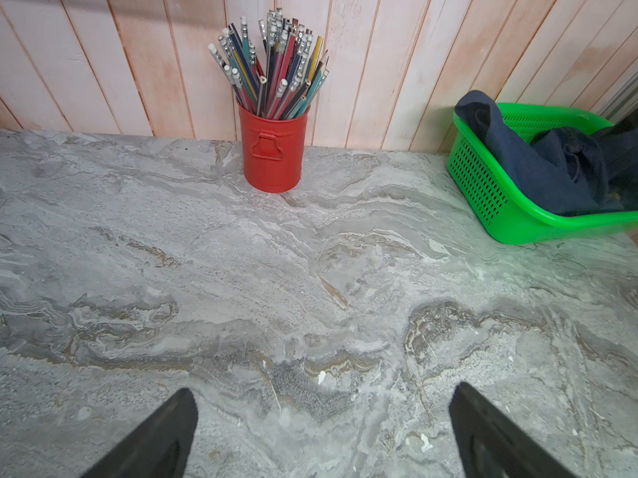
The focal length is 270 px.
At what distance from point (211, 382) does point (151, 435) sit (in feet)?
0.724

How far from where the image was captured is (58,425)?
0.230 metres

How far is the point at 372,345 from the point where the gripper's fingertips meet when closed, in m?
0.233

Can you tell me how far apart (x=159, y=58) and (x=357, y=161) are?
1.094 feet

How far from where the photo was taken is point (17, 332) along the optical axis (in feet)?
0.870

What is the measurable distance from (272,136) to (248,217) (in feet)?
0.360

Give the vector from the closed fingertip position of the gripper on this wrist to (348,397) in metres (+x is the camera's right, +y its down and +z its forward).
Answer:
(0.030, 0.101, 0.182)

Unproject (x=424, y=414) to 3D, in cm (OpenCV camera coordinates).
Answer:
(11.2, 17.4, 27.6)

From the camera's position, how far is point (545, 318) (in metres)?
0.367

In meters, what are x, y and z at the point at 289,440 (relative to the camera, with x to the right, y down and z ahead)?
(-0.027, 0.178, 0.247)

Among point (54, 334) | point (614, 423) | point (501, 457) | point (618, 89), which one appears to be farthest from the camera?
point (618, 89)

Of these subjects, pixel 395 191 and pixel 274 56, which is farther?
pixel 395 191

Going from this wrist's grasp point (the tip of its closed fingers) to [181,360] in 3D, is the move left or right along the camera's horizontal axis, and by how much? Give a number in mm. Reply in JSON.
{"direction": "left", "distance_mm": 140}

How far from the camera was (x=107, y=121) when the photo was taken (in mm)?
444

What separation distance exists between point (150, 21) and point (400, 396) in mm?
531

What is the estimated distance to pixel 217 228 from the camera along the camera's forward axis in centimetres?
36.7

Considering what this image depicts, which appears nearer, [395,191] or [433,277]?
[433,277]

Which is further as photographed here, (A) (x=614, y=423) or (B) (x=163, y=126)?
(B) (x=163, y=126)

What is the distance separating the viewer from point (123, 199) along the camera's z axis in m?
0.371

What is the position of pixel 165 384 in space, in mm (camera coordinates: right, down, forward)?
(-149, 132, 258)

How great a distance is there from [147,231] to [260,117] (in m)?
0.199

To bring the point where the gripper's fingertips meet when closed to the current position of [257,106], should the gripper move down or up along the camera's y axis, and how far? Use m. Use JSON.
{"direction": "up", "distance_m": 0.199}

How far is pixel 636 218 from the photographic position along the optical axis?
368 mm

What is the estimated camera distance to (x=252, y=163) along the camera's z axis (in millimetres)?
385

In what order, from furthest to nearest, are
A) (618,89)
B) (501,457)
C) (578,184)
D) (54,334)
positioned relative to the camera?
(618,89)
(578,184)
(54,334)
(501,457)

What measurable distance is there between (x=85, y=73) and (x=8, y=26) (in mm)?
76

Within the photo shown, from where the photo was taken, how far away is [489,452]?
0.071 m
